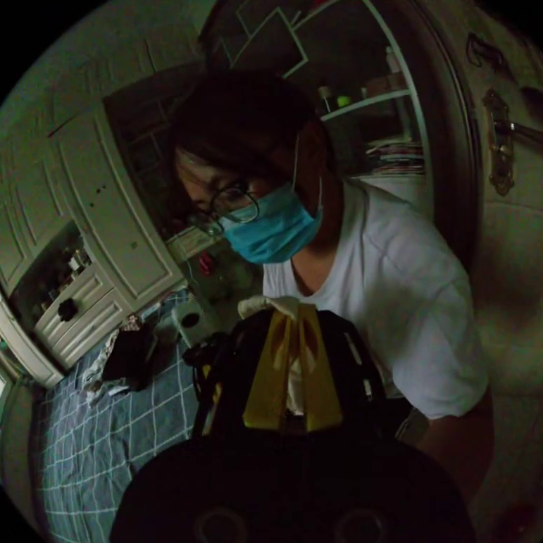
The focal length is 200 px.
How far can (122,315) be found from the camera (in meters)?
1.563

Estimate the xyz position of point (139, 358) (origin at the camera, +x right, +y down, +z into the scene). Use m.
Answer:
(-0.844, 0.497, 1.019)

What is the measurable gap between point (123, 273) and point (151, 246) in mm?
351

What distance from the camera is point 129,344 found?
1.066 m

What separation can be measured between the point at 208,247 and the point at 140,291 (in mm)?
759

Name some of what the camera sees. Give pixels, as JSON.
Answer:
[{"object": "door", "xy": [538, 241]}, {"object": "beige vest", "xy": [264, 305]}]

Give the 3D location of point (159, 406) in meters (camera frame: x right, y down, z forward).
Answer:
(-0.594, 0.644, 0.765)

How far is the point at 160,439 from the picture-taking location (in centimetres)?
60.0

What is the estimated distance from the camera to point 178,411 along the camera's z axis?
0.711 m

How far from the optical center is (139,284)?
160.8 centimetres

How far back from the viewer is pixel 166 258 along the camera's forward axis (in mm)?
1682

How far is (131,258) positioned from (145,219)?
1.173 ft

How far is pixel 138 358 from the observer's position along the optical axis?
101.1 cm

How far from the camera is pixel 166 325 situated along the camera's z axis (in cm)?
134.1

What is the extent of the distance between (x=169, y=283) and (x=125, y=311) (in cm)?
51.3
